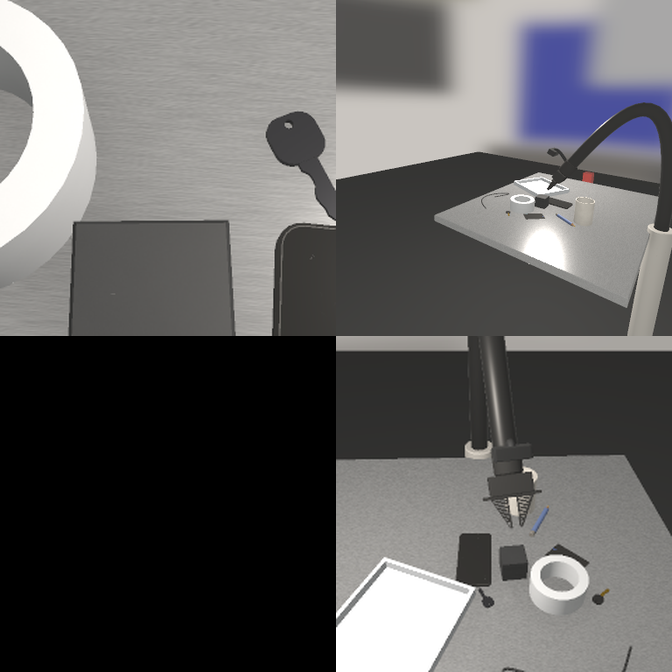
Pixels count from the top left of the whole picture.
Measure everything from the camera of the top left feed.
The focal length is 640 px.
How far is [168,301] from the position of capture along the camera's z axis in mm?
204

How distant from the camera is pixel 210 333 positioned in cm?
20.1

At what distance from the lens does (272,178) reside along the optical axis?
0.273 meters

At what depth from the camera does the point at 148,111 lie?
28.3cm

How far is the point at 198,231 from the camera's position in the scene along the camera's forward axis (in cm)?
21.2

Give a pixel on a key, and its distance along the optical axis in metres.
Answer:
(305, 156), 0.273 metres

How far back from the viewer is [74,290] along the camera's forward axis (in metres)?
0.205

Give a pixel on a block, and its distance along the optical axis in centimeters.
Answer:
(152,307), 20.3 centimeters

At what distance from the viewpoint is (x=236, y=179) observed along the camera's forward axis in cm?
27.2
